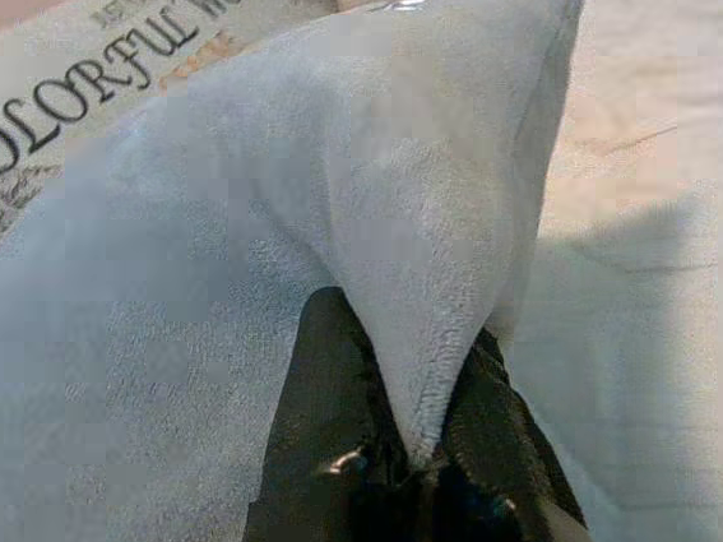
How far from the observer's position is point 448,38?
4.67 inches

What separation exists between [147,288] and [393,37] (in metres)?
0.077

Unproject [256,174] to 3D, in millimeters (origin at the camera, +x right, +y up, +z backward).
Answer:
(-22, 21, -110)

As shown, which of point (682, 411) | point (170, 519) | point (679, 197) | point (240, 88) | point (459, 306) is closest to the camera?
point (459, 306)

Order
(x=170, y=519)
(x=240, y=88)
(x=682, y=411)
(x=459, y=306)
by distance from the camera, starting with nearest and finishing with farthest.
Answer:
(x=459, y=306), (x=170, y=519), (x=240, y=88), (x=682, y=411)

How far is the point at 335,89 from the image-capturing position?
0.323ft

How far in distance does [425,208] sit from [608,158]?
370mm

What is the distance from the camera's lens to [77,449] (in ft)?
0.323

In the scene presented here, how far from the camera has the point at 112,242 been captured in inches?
4.72

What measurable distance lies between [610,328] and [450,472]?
25.9 centimetres

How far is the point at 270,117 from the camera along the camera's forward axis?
0.109 m

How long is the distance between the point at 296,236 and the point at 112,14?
0.666 m

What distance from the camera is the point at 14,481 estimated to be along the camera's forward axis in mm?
97

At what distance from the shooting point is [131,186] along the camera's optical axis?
0.126m

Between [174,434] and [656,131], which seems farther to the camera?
[656,131]

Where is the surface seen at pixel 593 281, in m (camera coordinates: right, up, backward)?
(0.139, -0.006, -0.313)

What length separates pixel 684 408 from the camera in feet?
0.764

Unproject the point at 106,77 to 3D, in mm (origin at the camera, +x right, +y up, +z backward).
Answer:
(-290, 220, -581)

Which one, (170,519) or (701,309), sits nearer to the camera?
(170,519)

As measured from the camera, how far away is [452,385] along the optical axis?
0.201 feet

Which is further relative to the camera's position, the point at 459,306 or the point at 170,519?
the point at 170,519

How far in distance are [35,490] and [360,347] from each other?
75 mm

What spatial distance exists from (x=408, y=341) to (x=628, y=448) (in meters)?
0.216
